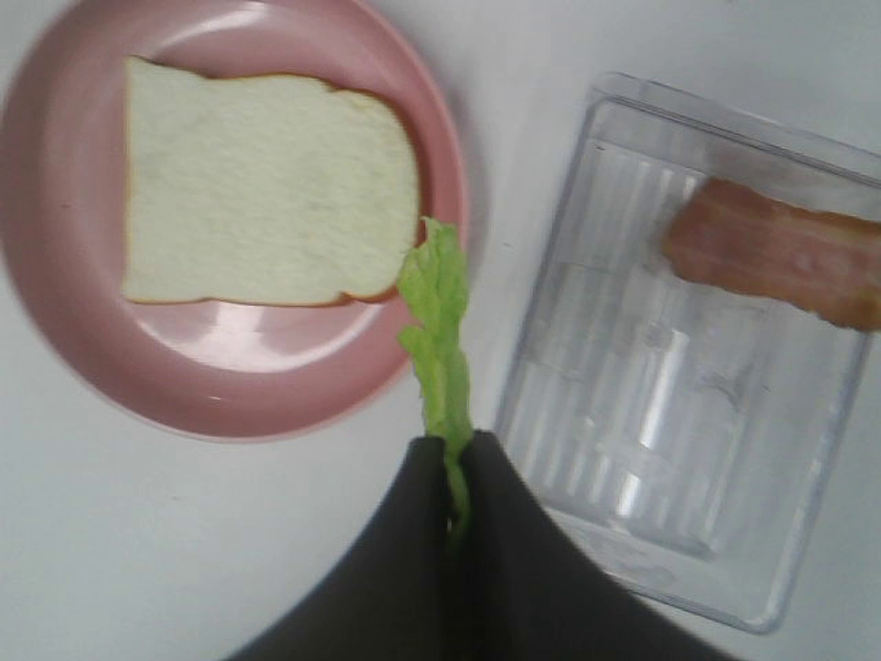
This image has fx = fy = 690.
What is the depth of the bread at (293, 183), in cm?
30.3
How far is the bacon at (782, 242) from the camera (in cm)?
31.5
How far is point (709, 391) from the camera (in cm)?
32.9
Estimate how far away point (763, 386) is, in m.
0.328
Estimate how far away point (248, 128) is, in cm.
30.1
